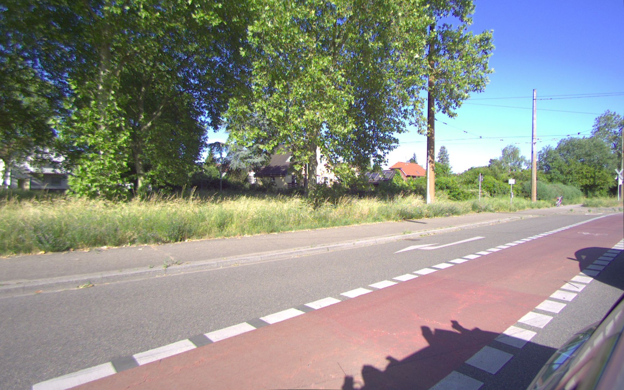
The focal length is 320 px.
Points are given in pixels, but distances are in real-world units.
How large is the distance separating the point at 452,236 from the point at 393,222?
9.38 feet

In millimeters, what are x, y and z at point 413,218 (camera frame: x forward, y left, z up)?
(15030, -4923, -1226)

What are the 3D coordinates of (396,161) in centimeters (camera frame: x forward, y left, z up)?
(7777, -2140, 686)

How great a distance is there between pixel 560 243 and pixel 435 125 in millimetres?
11390

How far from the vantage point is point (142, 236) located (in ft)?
26.2

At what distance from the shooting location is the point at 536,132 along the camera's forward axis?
96.4ft

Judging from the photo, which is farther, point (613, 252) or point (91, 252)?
point (613, 252)

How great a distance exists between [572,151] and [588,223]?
50318 mm

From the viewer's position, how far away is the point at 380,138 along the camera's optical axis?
55.6 ft

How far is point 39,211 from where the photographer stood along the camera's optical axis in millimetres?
7152

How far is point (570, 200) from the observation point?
35.9 metres

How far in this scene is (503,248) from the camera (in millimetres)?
8456

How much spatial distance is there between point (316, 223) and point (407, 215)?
547 centimetres

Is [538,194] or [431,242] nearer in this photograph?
[431,242]

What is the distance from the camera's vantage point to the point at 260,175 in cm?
4633

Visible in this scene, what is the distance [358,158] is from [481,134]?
432 inches

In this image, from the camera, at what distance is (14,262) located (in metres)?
5.96

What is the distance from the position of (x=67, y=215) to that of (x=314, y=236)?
6474mm

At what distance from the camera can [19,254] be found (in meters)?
6.57

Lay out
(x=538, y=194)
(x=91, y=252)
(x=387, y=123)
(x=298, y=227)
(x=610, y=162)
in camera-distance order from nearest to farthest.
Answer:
(x=91, y=252) → (x=298, y=227) → (x=387, y=123) → (x=538, y=194) → (x=610, y=162)

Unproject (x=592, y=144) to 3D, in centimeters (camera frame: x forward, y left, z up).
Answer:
(5149, -4550, 725)

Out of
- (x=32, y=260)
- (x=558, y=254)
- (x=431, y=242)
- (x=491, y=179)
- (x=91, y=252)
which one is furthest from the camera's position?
(x=491, y=179)
